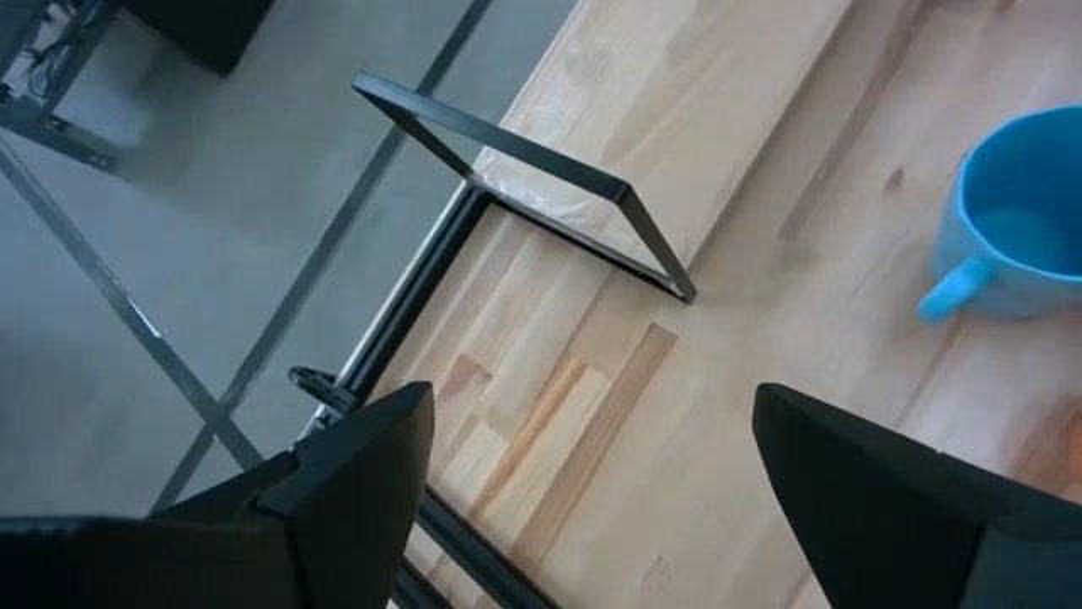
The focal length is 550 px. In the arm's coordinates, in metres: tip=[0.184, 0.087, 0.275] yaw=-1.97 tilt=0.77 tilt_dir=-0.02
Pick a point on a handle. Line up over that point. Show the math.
Handle: at (956, 288)
Spot straight below the gripper: (710, 480)
Gap right in the picture ≈ 0.131 m
Gap up in the picture ≈ 0.080 m
Picture right, in the arm's axes = (cos(yaw), sin(yaw)) = (cos(-1.97), sin(-1.97)) = (-0.389, -0.921)
Picture up, in the arm's axes = (-sin(yaw), cos(yaw)) = (0.921, -0.389)
Move = gap right × picture right + gap up × picture up = 0.131 × (-0.389, -0.921) + 0.080 × (0.921, -0.389) = (0.023, -0.152) m
New position = tip + move = (0.184, 0.087) + (0.023, -0.152) = (0.207, -0.065) m
Distance to move = √(0.023² + (-0.152)²) = 0.154 m
Lined up already (within 0.02 m)? 0.154 ≥ 0.02, so no
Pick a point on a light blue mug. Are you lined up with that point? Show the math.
Light blue mug: at (1027, 178)
Spot straight below the gripper: (710, 480)
Gap right in the picture ≈ 0.188 m
Gap up in the picture ≈ 0.149 m
Picture right, in the arm's axes = (cos(yaw), sin(yaw)) = (cos(-1.97), sin(-1.97)) = (-0.389, -0.921)
Picture up, in the arm's axes = (-sin(yaw), cos(yaw)) = (0.921, -0.389)
Move = gap right × picture right + gap up × picture up = 0.188 × (-0.389, -0.921) + 0.149 × (0.921, -0.389) = (0.064, -0.231) m
New position = tip + move = (0.184, 0.087) + (0.064, -0.231) = (0.248, -0.144) m
Distance to move = √(0.064² + (-0.231)²) = 0.240 m
Lined up (within 0.02 m)? 0.240 ≥ 0.02, so no
